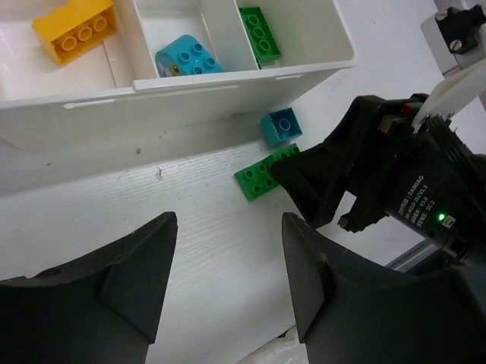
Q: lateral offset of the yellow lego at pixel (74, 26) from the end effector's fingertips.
12.8 cm to the left, approximately.

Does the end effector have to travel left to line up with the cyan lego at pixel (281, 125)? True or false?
False

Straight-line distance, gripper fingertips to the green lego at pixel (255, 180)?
14.7 cm away.

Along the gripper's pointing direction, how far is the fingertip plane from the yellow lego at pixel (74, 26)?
Approx. 16.3 cm.

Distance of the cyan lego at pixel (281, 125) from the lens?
Roughly 31.6 cm.

